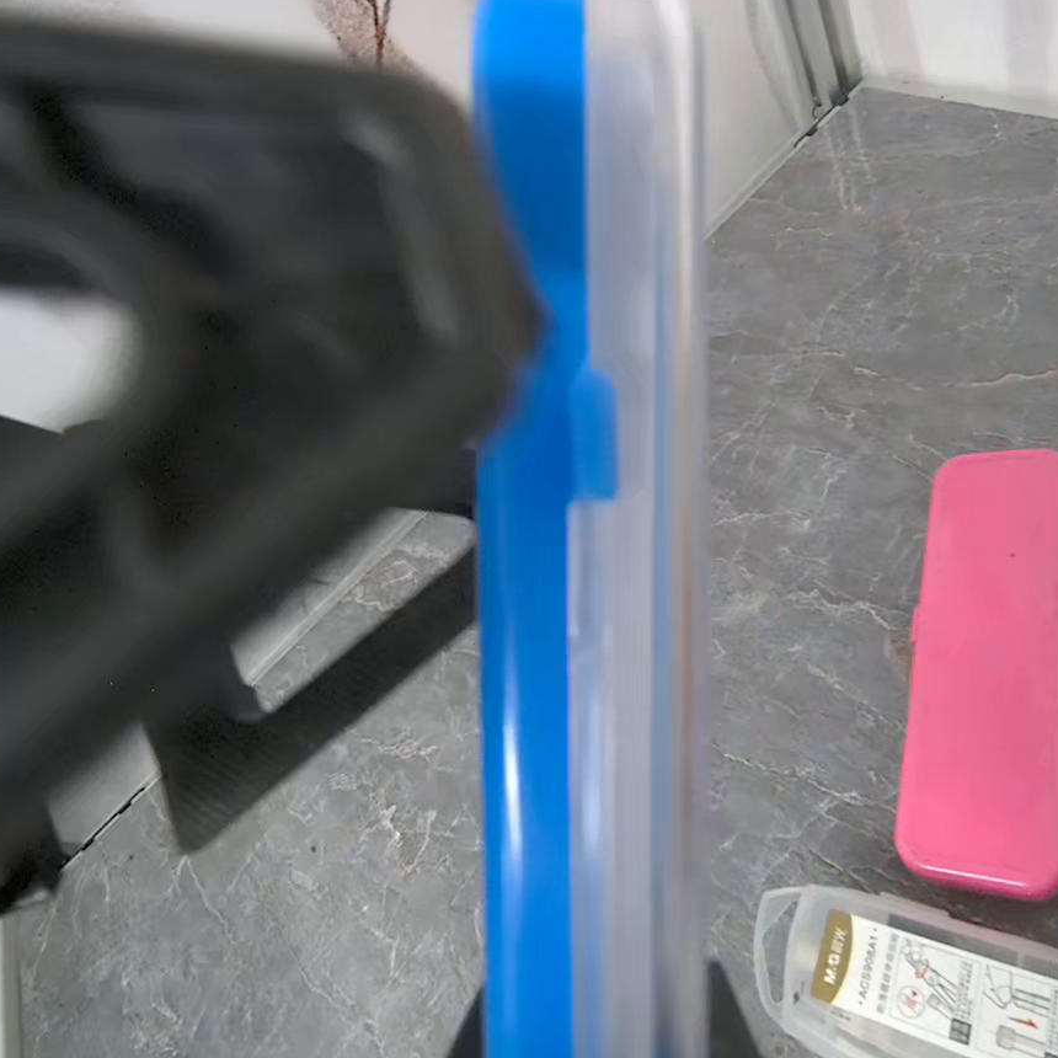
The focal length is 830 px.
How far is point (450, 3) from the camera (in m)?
0.46
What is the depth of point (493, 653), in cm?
7.0
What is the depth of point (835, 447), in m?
0.40
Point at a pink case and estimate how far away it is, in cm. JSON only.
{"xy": [995, 676], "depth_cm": 28.9}
